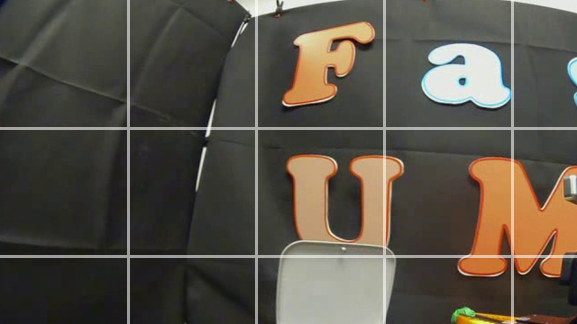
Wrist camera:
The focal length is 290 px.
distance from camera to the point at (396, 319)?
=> Roughly 63.8 centimetres
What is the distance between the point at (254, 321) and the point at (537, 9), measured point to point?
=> Roughly 158.6 centimetres
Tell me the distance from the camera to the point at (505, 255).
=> Roughly 51.8 centimetres
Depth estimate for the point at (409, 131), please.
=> Roughly 72.6 centimetres
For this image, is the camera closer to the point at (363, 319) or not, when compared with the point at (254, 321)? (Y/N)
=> Y
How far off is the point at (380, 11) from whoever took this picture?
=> Roughly 91.4 centimetres
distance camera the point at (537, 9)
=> Roughly 59.9 centimetres
